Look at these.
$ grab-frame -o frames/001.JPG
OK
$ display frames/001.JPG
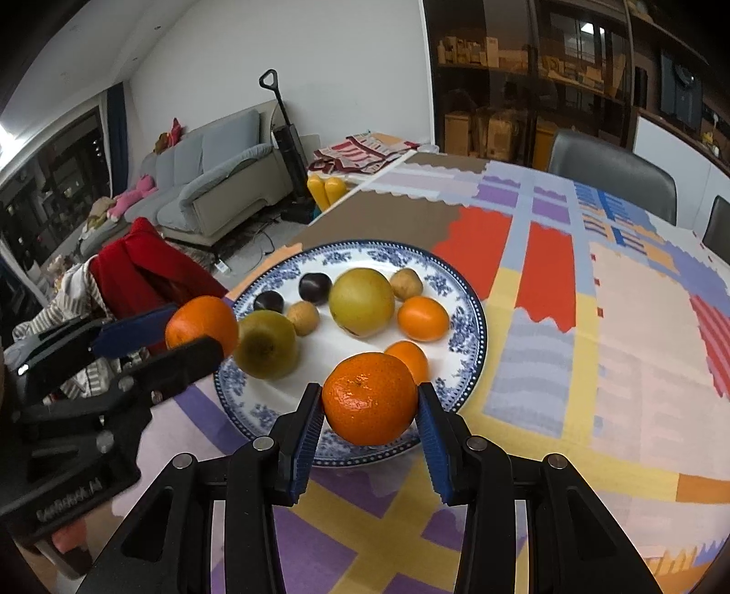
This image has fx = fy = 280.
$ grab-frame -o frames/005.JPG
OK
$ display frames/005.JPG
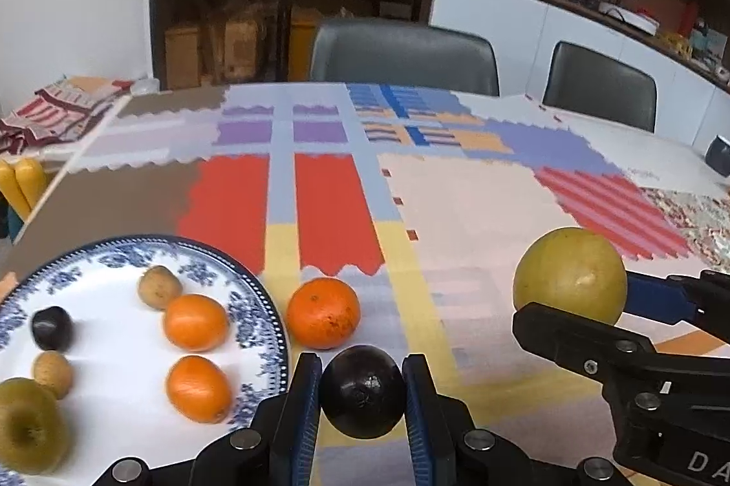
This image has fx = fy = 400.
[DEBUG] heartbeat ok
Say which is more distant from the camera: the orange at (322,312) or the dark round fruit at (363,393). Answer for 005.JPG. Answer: The orange.
